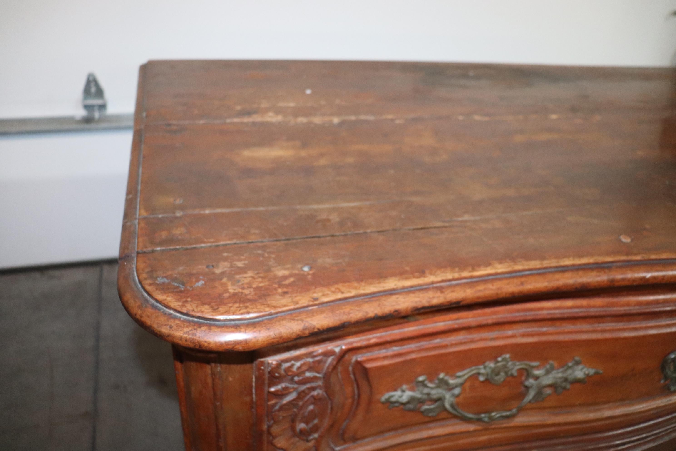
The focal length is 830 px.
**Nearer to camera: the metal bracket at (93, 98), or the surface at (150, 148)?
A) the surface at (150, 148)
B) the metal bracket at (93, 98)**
A

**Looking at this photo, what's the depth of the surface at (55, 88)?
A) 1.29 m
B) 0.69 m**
A

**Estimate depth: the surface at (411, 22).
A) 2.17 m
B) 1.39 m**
B

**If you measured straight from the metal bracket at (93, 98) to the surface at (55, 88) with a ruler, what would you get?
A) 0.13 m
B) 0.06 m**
B

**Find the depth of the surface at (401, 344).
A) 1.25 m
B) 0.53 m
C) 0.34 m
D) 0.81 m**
D

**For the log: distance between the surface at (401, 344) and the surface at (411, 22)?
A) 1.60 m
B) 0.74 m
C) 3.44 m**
B

